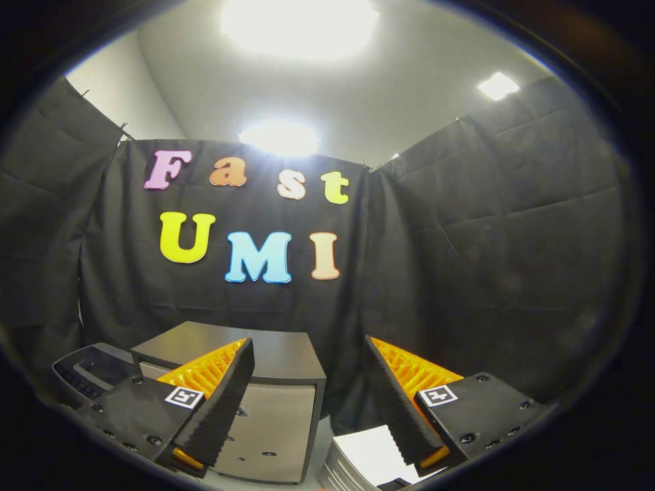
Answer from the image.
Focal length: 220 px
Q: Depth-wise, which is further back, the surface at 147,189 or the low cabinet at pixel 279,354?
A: the surface at 147,189
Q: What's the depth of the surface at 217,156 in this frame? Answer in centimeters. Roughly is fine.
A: 114 cm
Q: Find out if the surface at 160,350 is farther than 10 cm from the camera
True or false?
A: true
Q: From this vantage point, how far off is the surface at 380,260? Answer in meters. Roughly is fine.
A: 1.22 m
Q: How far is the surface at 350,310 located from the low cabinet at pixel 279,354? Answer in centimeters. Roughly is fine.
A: 87 cm
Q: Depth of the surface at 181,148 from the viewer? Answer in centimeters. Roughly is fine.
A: 103 cm
